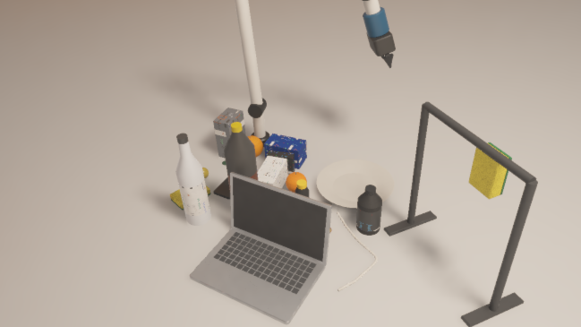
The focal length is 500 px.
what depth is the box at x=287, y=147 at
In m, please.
About 1.66 metres.
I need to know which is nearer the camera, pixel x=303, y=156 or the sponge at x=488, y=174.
The sponge at x=488, y=174.
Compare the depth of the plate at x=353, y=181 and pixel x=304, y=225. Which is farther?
The plate at x=353, y=181.
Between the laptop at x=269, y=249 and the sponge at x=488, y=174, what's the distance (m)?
About 0.61 metres.
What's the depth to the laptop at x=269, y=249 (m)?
About 1.39 metres.
